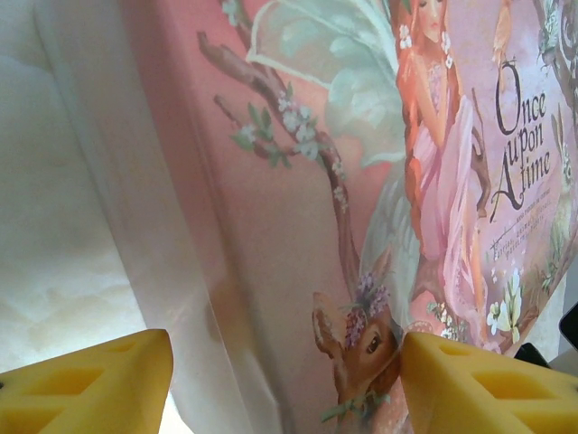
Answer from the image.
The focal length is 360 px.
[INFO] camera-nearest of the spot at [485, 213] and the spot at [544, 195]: The spot at [485, 213].
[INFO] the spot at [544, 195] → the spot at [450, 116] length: 99 millimetres.
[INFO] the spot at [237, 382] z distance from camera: 78 millimetres.
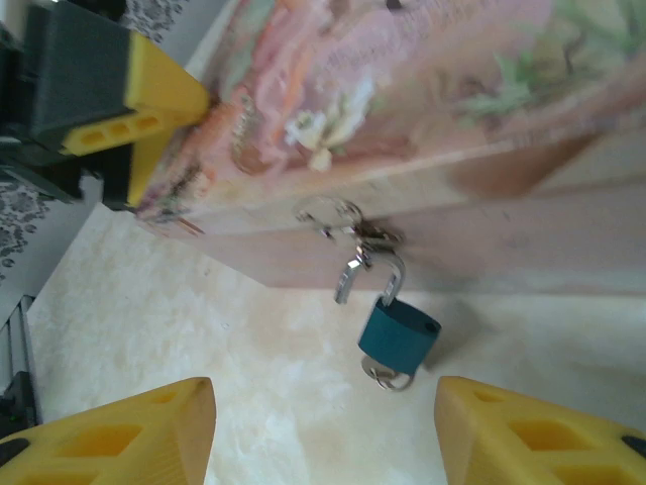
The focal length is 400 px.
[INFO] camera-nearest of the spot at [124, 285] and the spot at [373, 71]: The spot at [373, 71].
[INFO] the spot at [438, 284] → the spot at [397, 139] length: 80 millimetres.
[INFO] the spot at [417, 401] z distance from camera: 150 millimetres.
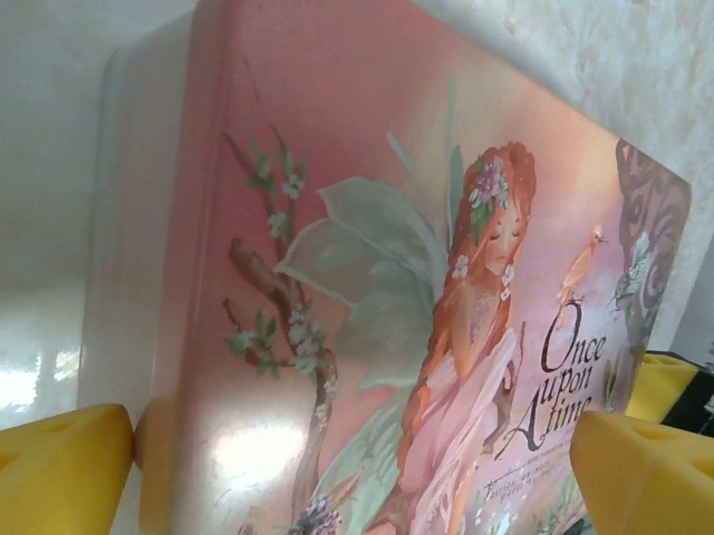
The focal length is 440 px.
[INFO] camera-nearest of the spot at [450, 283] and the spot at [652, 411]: The spot at [450, 283].
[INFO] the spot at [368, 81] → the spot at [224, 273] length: 40 millimetres.
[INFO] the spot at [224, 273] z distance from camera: 66 millimetres.
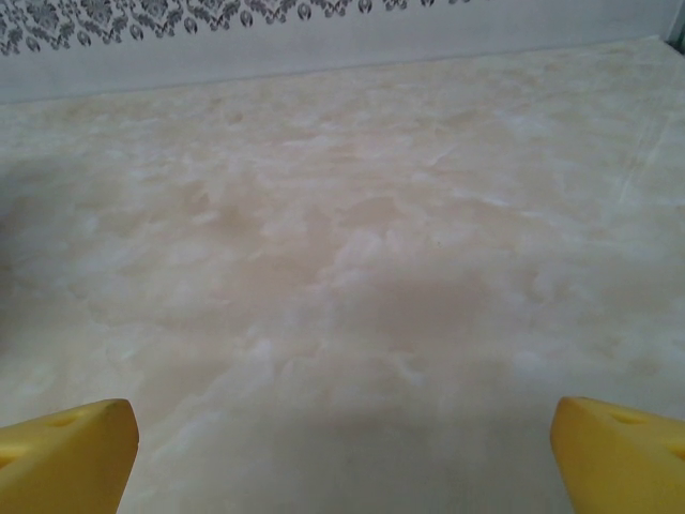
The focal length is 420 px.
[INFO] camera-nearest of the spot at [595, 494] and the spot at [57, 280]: The spot at [595, 494].
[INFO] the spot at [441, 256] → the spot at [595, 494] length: 145 millimetres.
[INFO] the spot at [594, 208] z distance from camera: 229 millimetres.
